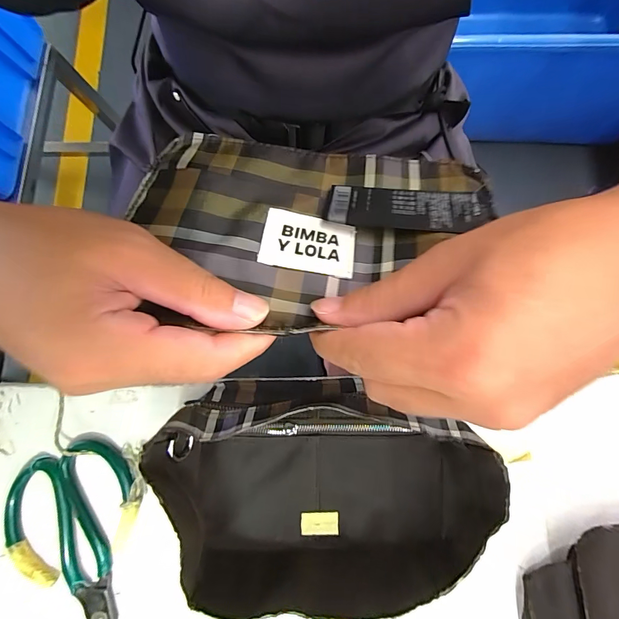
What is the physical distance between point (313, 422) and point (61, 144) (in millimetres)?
1325

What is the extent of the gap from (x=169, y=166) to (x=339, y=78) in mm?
176

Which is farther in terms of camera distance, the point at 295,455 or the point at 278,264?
the point at 295,455

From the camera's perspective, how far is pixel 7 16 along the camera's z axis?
61.5cm

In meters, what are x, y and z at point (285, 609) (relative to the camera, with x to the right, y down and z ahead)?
(-0.012, 0.172, 0.229)

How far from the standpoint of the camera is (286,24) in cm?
23.1

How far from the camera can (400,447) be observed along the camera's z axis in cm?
28.5

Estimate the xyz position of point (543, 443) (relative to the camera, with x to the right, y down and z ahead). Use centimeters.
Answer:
(18.2, 10.2, 28.6)

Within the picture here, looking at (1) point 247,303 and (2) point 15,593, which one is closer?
(1) point 247,303

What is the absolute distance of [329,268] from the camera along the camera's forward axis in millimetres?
190

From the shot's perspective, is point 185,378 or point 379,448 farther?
point 379,448

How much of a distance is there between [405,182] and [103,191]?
4.234 ft

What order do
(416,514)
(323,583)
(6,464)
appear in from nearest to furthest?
(323,583) → (416,514) → (6,464)

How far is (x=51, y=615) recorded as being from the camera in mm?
302

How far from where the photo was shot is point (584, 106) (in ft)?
2.902

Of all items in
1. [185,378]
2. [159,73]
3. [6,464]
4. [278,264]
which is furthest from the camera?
[159,73]

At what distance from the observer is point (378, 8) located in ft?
0.706

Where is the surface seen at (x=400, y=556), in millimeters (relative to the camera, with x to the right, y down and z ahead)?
(65, 172, 272)

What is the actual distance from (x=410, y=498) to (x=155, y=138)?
1.428ft

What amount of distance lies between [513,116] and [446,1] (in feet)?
3.182

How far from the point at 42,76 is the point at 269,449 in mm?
828

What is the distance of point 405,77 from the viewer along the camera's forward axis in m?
0.333

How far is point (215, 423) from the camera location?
264 mm
